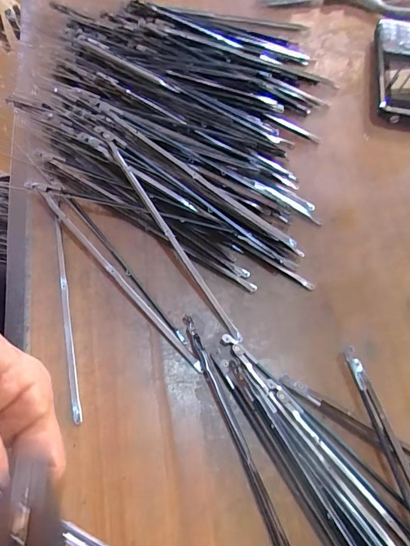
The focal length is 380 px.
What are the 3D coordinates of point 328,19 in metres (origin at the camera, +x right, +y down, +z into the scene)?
(0.124, -0.257, 0.421)

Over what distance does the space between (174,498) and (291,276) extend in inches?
6.58

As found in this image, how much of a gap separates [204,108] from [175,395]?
231 mm

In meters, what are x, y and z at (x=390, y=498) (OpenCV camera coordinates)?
(0.107, 0.132, 0.220)

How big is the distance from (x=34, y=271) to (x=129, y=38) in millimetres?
233

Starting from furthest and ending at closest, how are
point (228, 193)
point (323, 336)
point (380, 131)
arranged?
point (380, 131) → point (228, 193) → point (323, 336)

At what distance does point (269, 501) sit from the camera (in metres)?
0.212

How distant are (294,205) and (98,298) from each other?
0.166 meters

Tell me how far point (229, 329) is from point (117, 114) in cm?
18.6

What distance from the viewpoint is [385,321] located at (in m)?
0.275

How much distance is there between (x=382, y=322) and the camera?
0.899 ft

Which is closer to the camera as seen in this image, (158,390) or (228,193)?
(158,390)

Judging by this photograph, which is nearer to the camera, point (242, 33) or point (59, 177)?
point (59, 177)

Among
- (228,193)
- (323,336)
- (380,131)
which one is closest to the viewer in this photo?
(323,336)

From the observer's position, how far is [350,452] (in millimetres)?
230

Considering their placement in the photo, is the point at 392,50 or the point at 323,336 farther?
the point at 392,50

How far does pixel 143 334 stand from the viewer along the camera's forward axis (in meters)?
0.249

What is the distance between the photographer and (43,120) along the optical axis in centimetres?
31.6

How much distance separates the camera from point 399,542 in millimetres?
210

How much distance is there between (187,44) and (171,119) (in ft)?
0.302

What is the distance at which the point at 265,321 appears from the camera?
265 mm

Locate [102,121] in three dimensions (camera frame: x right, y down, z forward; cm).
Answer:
(-8.0, -11.7, 29.7)

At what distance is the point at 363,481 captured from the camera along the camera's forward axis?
0.222 meters
